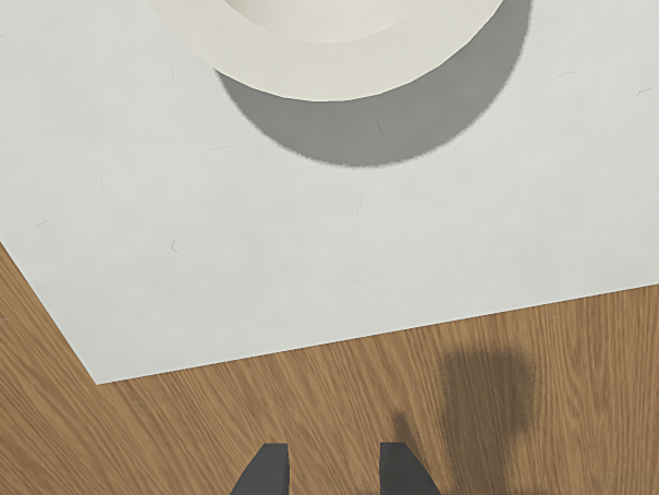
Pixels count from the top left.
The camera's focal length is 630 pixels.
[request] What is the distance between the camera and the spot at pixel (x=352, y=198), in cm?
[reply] 26 cm
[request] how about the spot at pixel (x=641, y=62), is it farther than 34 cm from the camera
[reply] no
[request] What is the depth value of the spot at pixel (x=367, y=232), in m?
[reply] 0.27 m
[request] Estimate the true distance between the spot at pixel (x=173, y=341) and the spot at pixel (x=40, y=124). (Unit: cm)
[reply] 12 cm
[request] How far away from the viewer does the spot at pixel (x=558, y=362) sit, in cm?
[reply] 32 cm
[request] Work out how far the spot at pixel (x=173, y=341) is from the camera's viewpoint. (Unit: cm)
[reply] 31 cm
